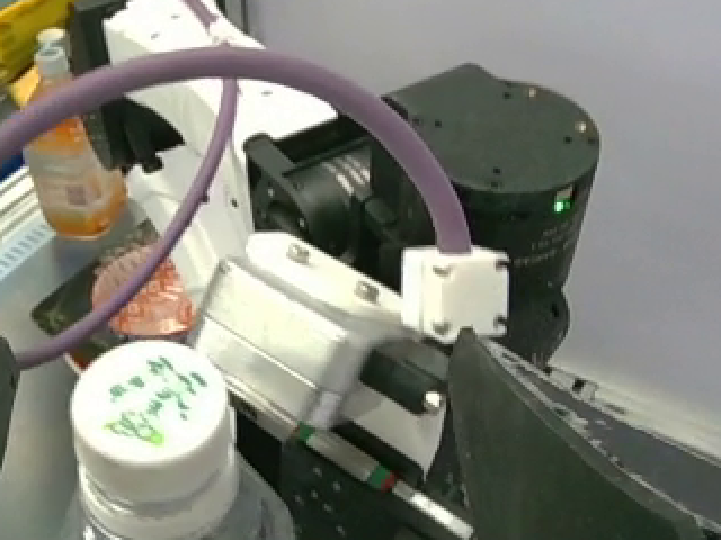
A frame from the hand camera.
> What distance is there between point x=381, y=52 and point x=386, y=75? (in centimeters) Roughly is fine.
2cm
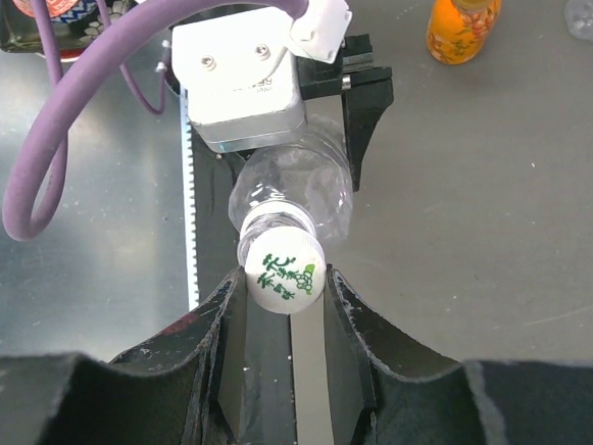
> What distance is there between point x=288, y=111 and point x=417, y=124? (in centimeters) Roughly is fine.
37cm
